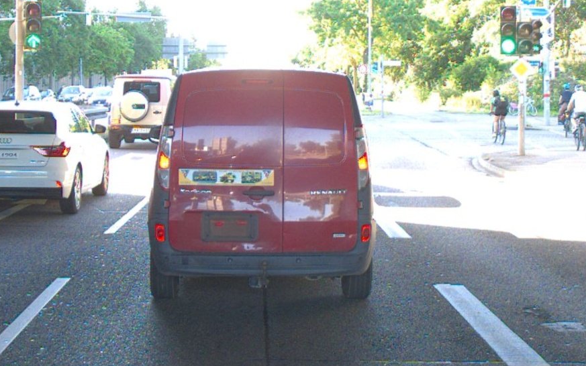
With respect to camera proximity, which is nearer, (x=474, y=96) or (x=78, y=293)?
(x=78, y=293)

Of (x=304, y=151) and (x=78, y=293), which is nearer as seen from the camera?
(x=304, y=151)

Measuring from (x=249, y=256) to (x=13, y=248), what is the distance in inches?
161

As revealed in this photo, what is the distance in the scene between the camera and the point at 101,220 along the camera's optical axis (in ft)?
44.6

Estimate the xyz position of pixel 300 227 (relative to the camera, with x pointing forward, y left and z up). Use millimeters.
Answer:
(7849, -54, -303)

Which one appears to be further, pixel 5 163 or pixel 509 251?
pixel 5 163

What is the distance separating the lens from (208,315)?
786cm

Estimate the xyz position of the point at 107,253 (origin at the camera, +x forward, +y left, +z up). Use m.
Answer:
(10.73, 1.83, -0.66)

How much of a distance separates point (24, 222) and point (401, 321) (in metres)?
6.74

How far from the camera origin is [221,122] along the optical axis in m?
7.81

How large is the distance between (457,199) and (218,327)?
9528 millimetres

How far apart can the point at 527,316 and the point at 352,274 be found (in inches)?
51.0

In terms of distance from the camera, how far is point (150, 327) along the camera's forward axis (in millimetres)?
7686

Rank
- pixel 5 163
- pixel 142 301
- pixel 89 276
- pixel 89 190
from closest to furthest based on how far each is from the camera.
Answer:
pixel 142 301 < pixel 89 276 < pixel 5 163 < pixel 89 190

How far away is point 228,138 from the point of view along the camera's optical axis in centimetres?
782

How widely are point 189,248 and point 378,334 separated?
1.46 meters

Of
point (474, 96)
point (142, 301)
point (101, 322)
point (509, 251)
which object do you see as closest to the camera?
point (101, 322)

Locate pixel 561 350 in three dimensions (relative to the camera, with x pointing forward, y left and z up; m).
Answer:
(6.91, -1.69, -1.00)

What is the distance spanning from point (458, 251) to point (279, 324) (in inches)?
159

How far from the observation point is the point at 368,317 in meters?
7.86

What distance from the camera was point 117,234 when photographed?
12.2 m

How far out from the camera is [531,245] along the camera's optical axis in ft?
38.2

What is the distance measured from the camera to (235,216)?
7835 mm
